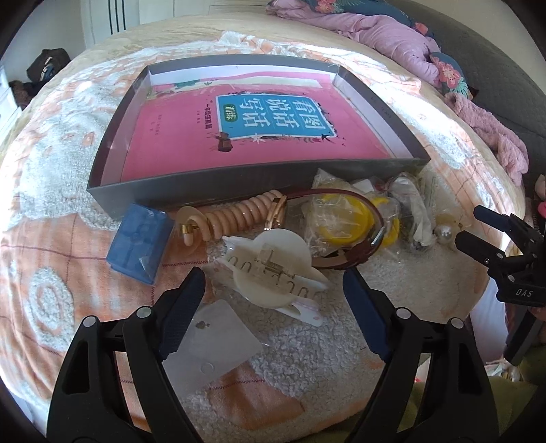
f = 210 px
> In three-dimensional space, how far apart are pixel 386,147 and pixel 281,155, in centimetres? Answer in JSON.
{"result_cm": 14.3}
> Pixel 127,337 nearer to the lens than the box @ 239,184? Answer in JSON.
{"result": true}
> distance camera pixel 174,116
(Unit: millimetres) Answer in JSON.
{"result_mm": 189}
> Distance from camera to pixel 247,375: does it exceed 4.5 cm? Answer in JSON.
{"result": true}
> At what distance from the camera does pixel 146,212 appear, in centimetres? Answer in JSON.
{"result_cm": 10.8}
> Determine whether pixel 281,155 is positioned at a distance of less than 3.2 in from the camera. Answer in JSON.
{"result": false}
